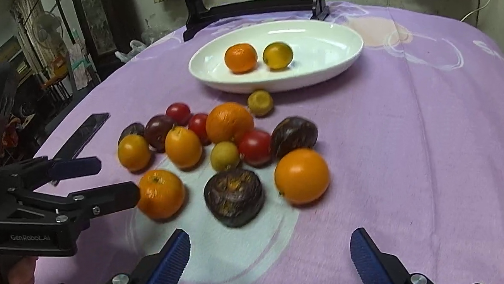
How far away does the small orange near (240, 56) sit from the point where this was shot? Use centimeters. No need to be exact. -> 29
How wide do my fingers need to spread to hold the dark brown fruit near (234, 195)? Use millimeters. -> 42
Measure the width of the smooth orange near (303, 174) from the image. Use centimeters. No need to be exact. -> 4
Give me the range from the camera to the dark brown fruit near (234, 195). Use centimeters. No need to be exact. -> 16
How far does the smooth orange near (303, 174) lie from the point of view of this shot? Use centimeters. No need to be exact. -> 16
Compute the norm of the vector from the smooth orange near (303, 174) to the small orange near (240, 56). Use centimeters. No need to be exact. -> 21
